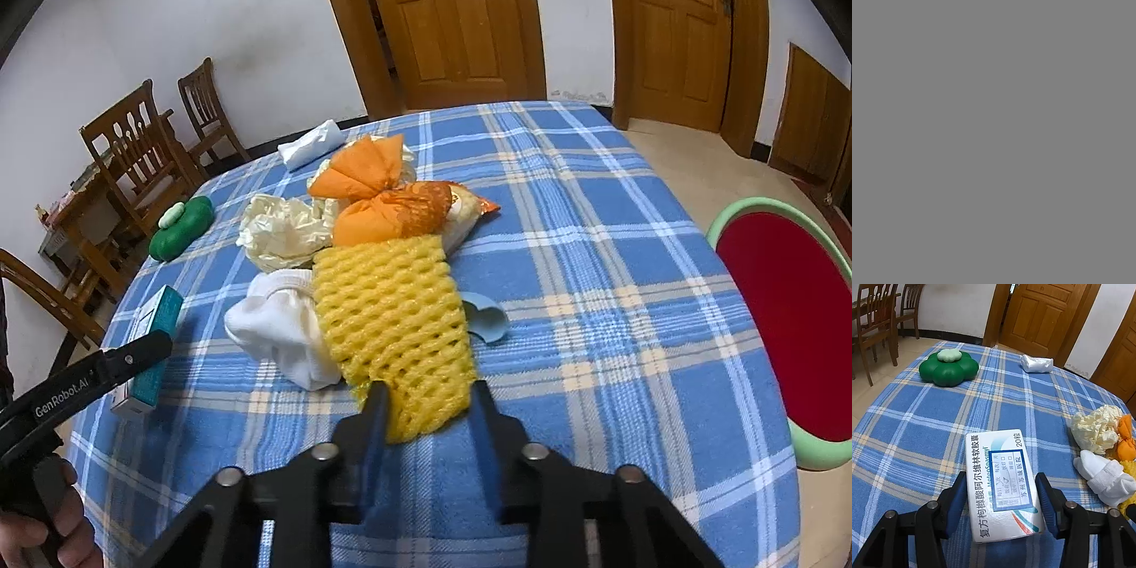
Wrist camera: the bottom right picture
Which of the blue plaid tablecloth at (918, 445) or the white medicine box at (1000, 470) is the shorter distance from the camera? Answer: white medicine box
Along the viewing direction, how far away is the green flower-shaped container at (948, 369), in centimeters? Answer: 19.2
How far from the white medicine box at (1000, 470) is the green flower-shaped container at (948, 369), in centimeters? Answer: 16.3
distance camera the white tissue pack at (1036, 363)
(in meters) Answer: 0.281
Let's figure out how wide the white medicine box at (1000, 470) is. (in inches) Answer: 1.9
